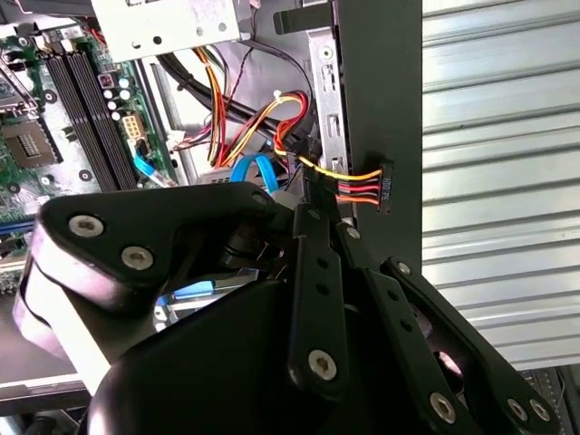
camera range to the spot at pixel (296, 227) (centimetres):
11
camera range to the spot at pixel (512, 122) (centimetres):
35
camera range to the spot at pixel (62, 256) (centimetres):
7
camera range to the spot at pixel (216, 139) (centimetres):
27
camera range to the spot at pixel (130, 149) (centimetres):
33
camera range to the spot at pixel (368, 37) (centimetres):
15
